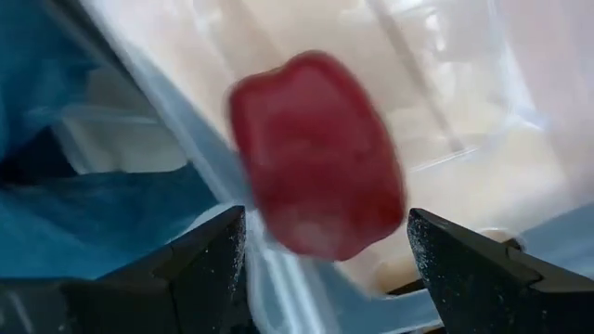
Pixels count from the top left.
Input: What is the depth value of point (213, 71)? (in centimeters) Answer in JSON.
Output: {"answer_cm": 15.0}
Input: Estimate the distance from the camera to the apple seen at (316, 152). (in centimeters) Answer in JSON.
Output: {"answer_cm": 10.0}
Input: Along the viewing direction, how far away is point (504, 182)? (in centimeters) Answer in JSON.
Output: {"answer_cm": 16.2}
